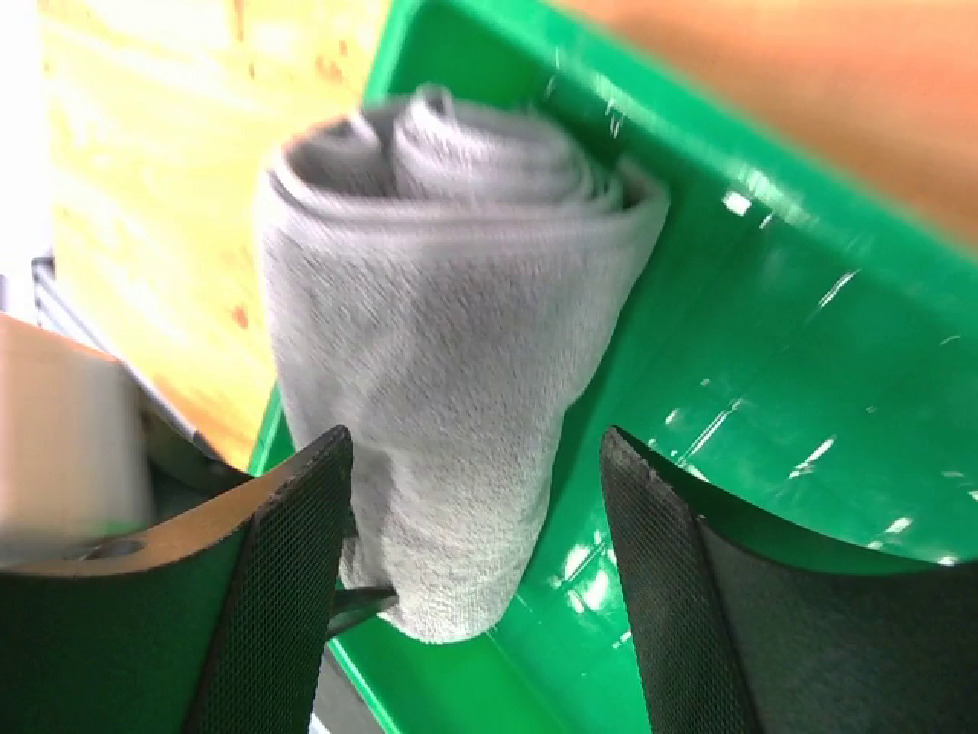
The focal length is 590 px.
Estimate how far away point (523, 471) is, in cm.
18.1
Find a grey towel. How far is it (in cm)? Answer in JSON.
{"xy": [453, 259], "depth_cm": 13.9}
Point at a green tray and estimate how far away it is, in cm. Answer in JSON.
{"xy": [792, 355], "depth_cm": 16.6}
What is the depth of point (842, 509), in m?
0.17
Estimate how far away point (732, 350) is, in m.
0.18
